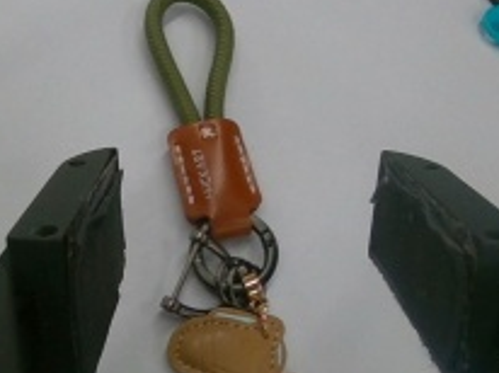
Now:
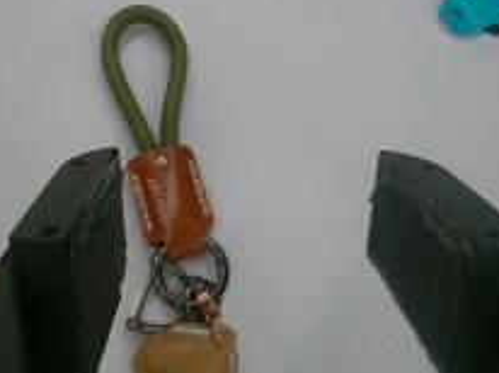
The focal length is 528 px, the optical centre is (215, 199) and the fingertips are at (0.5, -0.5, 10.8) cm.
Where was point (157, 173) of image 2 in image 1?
[202, 144]
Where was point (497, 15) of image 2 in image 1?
out of view
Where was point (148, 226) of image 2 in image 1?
[190, 200]
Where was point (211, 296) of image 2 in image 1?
[258, 281]
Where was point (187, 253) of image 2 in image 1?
[231, 232]
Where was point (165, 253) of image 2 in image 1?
[208, 229]
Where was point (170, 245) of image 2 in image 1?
[214, 222]
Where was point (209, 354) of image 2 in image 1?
[255, 345]
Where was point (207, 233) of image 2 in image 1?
[253, 213]
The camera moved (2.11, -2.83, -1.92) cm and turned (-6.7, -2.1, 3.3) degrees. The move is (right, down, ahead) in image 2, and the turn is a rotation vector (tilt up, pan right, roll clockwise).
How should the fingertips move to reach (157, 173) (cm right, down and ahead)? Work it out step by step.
In image 1: (202, 144)
Lens distortion: small
With the camera's turn undone = (202, 144) rotated by (6.7, 2.1, -3.3) degrees = (216, 81)
Parallax in y = 81 - 173 = -92 px
Pixels from centre = 81 - 199 = -118 px
Depth = (focal length * move down - pixels from centre * move ahead) / parallax = (528 * (-2.83) - (-118) * (-1.92)) / (-92) = (-1494.24 - 226.56) / (-92) = -1720.8 / (-92) = 18.7 cm
Right of the camera = (x - centre x) * depth / focal length = (157 - 215) * 18.7 / 528 = -2.1 cm
Down from the camera = (y - centre y) * depth / focal length = (173 - 199) * 18.7 / 528 = -0.9 cm
From the fingertips = (right, down, depth) - fingertips = (-2.1, -0.9, 18.7) - (0.5, -0.5, 10.8) = (-2.6, -0.4, 7.9) cm
Would the fingertips close on that exact spot? no
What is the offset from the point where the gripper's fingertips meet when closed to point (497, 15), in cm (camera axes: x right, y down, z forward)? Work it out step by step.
In image 1: out of view, so can't triangulate
Estimated depth ~ 24.5 cm
Right of the camera = (x - centre x) * depth / focal length = (497 - 215) * 24.5 / 528 = 13.1 cm
Down from the camera = (y - centre y) * depth / focal length = (15 - 199) * 24.5 / 528 = -8.5 cm
From the fingertips = (right, down, depth) - fingertips = (13.1, -8.5, 24.5) - (0.5, -0.5, 10.8) = (12.6, -8.0, 13.7) cm
Would the fingertips close on that exact spot? no
